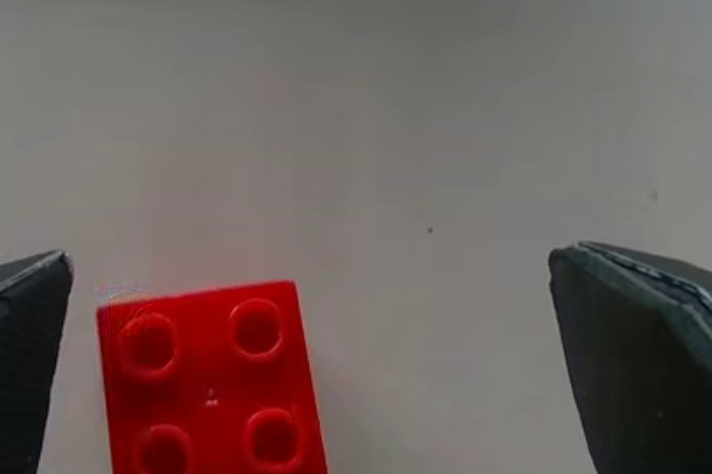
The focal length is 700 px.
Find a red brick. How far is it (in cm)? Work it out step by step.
Position in the image: (210, 395)
Opposite edges: (107, 412), (313, 384)
Span in pixels = √((313 − 107)² + (412 − 384)²) = 208 px
Actual span ≈ 2.9 cm
Distance from the camera = focal length × actual span / span in pixels = 700 × 2.9 / 208 = 9.8 cm
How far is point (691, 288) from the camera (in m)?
0.072
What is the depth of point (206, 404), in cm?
9.8
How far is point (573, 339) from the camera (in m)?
0.094
